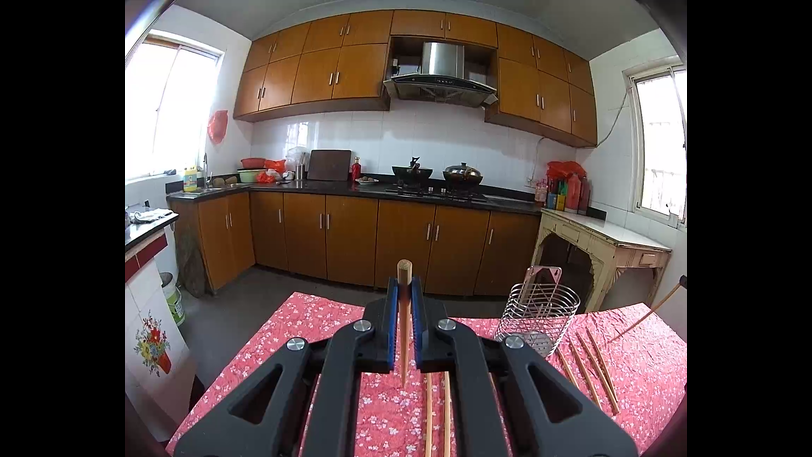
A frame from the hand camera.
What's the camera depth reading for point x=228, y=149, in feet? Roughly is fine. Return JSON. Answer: {"result_ft": 5}
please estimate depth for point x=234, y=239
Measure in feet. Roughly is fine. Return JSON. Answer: {"result_ft": 4}
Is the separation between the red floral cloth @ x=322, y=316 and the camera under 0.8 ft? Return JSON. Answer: {"result": false}
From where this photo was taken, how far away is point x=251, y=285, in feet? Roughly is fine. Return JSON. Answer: {"result_ft": 4}
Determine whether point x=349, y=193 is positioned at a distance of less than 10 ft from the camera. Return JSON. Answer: {"result": true}
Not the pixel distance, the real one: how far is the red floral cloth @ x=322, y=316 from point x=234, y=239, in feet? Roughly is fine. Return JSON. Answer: {"result_ft": 5}
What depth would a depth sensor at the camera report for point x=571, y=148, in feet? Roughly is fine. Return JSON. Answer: {"result_ft": 6}
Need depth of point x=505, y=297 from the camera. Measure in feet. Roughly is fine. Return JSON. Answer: {"result_ft": 5}
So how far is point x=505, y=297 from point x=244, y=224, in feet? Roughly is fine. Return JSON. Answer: {"result_ft": 7}
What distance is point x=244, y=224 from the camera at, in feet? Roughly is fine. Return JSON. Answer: {"result_ft": 5}
